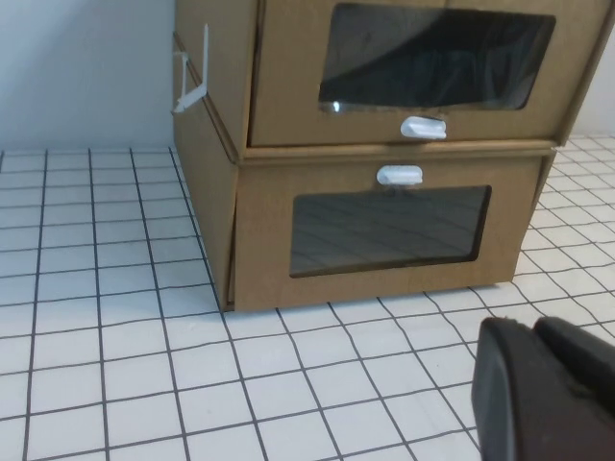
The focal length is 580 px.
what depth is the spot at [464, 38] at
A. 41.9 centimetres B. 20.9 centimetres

A

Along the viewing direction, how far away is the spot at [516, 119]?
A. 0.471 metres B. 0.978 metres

A

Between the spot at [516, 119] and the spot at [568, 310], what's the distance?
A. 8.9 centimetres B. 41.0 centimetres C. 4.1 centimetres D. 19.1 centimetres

D

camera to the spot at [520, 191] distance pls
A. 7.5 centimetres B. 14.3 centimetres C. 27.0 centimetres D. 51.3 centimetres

D

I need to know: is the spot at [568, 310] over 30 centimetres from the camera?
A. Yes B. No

A

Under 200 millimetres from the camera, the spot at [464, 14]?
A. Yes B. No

B

